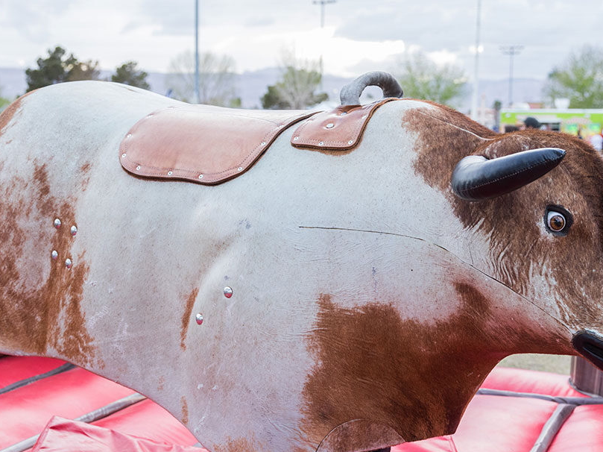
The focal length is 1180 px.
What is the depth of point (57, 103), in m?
2.965
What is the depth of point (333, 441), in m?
2.549
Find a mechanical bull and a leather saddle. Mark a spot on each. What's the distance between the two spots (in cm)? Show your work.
Mechanical bull: pixel (298, 261), depth ≈ 250.9 cm
Leather saddle: pixel (242, 134), depth ≈ 268.2 cm
Gap in the image plane ≈ 32.0 cm
Depth gap = 268.2 - 250.9 = 17.3 cm
Distance = √(gap in the image plane² + depth gap²) = √(32.0² + 17.3²) = 36.4 cm
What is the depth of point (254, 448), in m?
2.560
